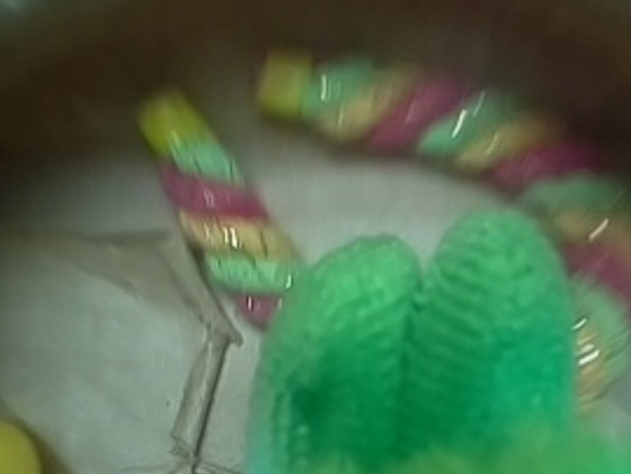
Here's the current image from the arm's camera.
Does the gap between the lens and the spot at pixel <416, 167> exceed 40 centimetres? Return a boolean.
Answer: false
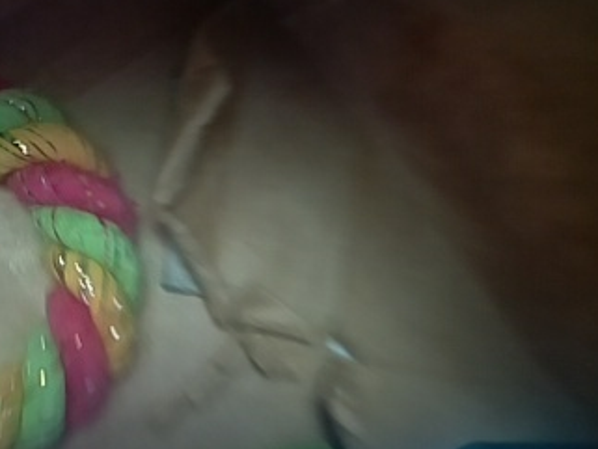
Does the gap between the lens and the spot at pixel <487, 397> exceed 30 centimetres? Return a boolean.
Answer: false
